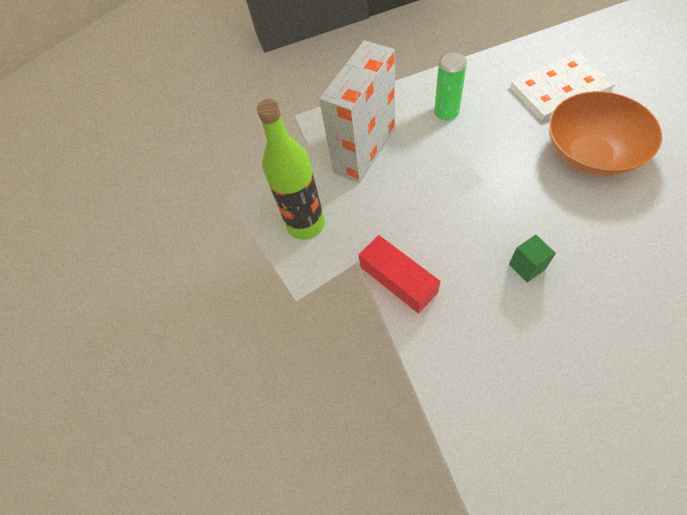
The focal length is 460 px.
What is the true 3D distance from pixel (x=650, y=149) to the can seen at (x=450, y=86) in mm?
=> Roughly 382 millimeters.
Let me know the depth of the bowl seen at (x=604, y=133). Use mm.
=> Roughly 922 millimeters.
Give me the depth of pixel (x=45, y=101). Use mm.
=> Roughly 2330 millimeters.
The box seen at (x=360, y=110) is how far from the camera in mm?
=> Roughly 792 millimeters.
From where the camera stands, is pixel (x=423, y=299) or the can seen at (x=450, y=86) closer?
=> Pixel (x=423, y=299).
